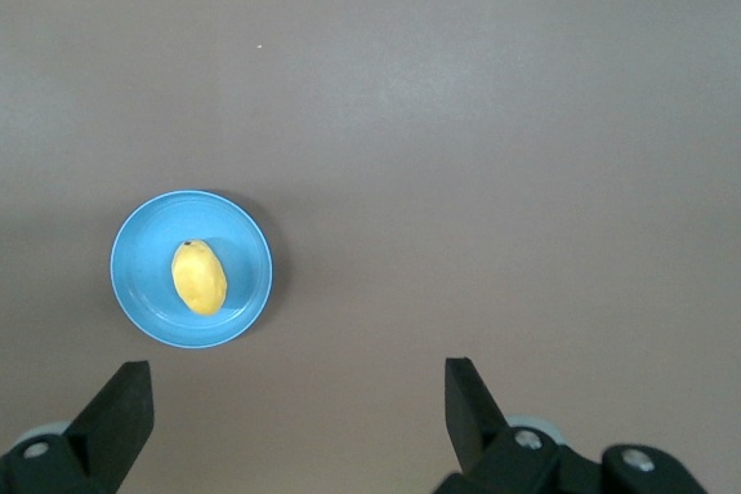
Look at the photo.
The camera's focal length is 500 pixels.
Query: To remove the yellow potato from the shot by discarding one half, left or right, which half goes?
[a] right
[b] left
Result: [b]
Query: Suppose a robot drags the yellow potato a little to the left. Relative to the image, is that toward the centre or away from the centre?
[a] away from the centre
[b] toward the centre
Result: [a]
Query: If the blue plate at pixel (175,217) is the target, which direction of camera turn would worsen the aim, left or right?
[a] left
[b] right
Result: [b]
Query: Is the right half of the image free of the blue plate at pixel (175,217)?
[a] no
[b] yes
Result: [b]
